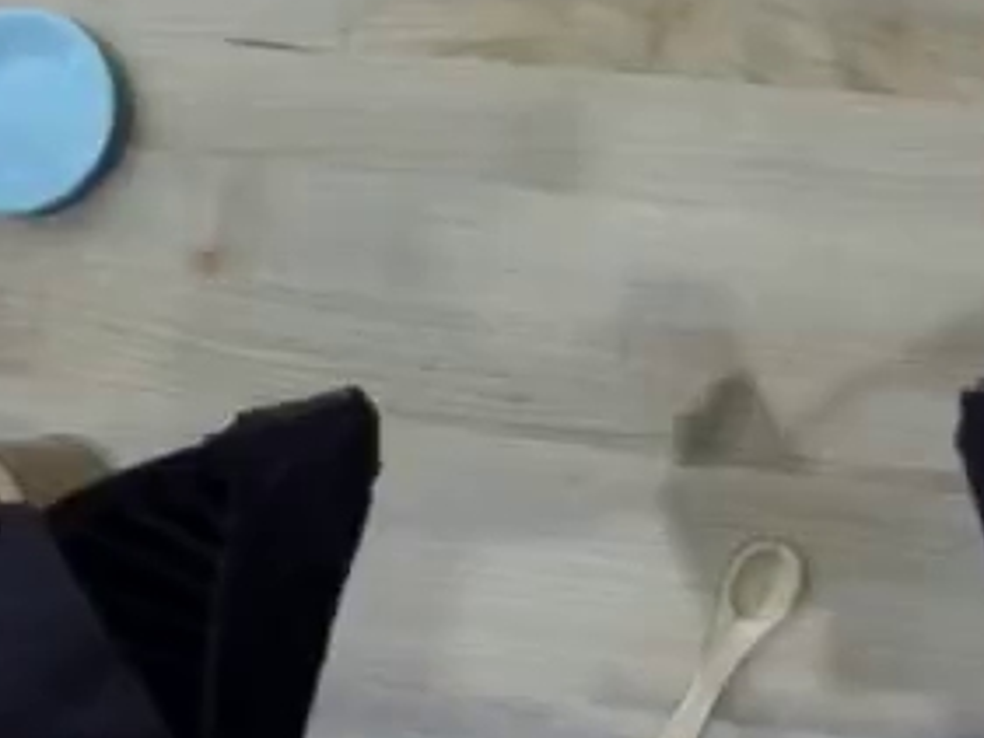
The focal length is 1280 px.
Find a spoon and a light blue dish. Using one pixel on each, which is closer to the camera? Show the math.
Spoon: at (765, 578), depth: about 44.8 cm
Light blue dish: at (19, 92), depth: about 49.3 cm
Comparison: 44.8 < 49.3
Closer: spoon
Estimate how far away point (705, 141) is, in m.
0.462
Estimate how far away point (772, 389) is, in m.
0.454
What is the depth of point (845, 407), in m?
0.450
